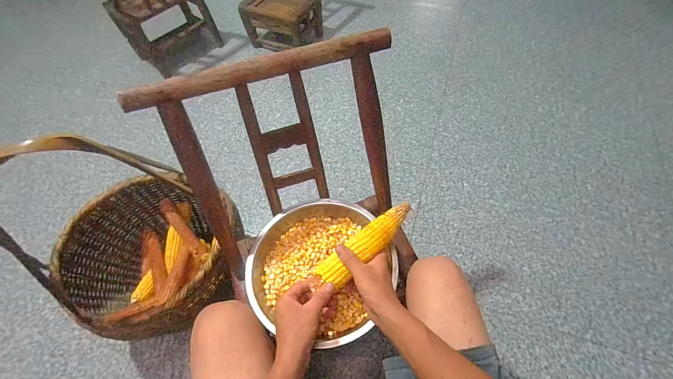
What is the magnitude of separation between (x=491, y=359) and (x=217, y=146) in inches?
43.57

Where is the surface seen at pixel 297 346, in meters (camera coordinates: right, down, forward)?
(-0.054, 0.216, 0.410)

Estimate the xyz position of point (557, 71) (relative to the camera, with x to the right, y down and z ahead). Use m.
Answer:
(0.906, -0.483, 1.218)

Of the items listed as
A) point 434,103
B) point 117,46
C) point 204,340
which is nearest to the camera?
point 204,340

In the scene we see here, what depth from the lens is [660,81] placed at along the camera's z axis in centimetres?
110.5

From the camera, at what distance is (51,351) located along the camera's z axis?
2.794 feet

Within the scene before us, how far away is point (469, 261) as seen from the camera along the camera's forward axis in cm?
90.0

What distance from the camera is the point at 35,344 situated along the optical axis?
2.834 feet

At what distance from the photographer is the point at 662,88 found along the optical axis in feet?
3.575

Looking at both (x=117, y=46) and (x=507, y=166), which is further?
(x=117, y=46)

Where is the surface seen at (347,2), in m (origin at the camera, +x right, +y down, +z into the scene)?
(0.063, -1.021, 1.624)

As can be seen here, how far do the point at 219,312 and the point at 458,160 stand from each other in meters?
0.925

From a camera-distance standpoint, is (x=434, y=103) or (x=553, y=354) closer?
(x=553, y=354)

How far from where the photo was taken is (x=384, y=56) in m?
1.395

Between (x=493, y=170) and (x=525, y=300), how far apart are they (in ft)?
1.421

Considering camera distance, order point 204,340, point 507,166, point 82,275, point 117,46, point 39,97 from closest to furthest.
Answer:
1. point 204,340
2. point 82,275
3. point 507,166
4. point 39,97
5. point 117,46

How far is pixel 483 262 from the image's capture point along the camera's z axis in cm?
89.6

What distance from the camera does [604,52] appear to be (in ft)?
4.085

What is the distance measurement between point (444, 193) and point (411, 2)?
121.3 cm

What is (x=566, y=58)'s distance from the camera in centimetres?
125.1

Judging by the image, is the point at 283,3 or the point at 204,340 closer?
the point at 204,340

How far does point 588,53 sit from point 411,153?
916 mm

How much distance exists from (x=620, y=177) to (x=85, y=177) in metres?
1.920
